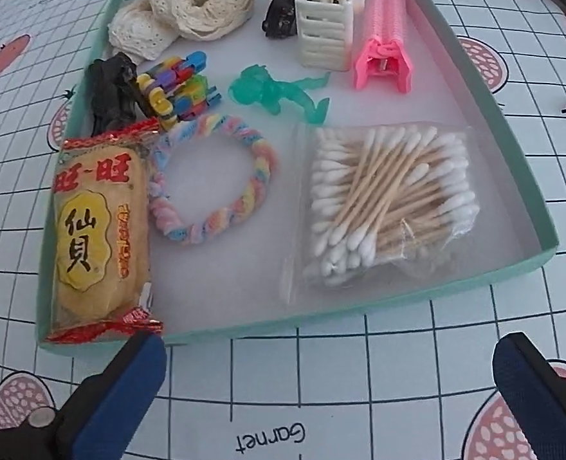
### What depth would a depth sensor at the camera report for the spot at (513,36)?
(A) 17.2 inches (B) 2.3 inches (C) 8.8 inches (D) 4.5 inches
C

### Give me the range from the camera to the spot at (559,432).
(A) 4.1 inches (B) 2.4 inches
B

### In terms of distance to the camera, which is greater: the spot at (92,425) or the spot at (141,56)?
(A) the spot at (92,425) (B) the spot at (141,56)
B

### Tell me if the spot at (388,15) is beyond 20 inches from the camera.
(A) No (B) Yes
A

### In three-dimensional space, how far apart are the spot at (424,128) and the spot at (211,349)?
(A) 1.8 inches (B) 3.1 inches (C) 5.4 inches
C

